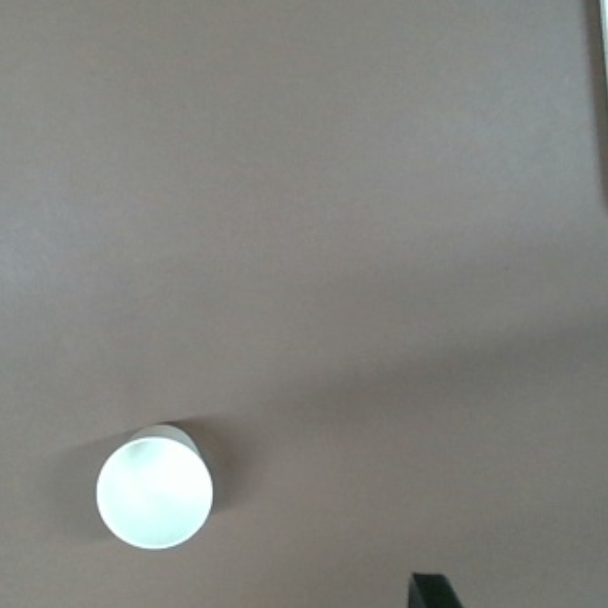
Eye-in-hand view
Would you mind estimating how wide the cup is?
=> 3 inches
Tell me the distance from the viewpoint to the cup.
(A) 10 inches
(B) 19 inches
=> B
